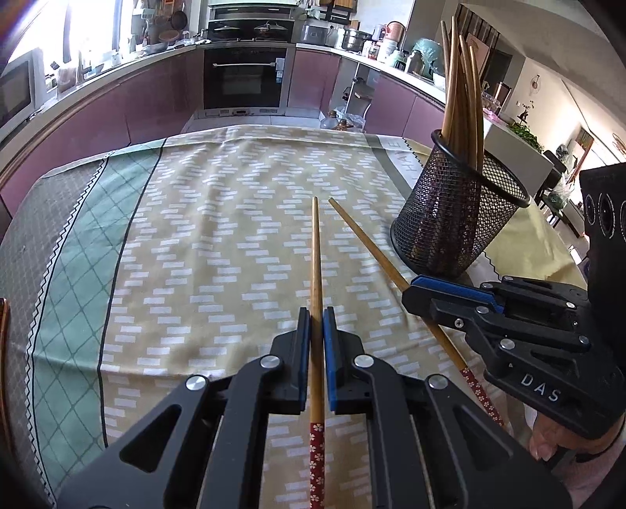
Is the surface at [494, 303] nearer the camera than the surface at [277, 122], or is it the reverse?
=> the surface at [494, 303]
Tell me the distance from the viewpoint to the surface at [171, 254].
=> 6.0 in
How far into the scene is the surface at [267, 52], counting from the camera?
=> 61.0 in
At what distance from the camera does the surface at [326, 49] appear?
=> 62.8 in
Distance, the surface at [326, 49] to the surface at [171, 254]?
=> 92.6 in
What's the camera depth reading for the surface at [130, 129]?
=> 29.4 in
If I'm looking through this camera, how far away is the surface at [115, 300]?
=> 4.7 in
